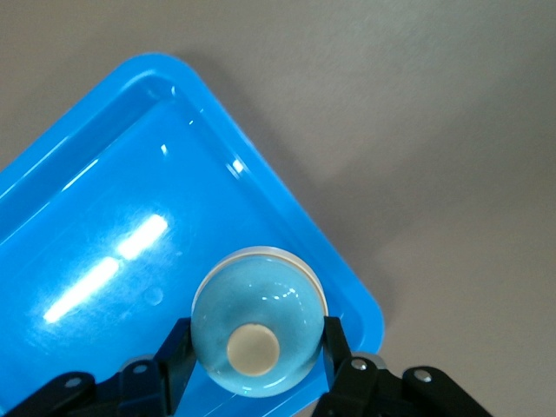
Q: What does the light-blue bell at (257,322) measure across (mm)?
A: 55 millimeters
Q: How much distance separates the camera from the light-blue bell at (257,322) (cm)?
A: I'd estimate 12.8 centimeters.
